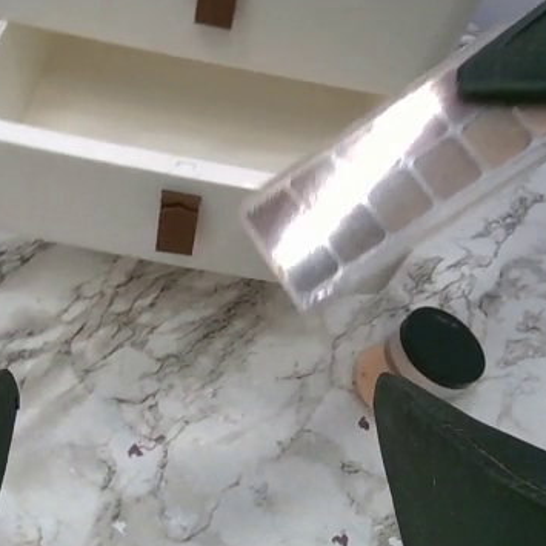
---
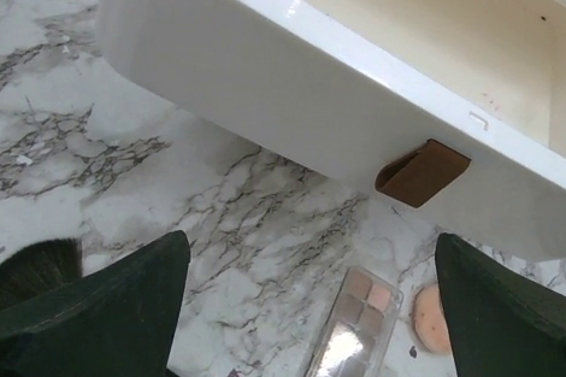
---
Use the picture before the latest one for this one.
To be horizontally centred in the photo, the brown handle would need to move right.
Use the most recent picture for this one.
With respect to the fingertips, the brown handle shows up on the right side of the frame.
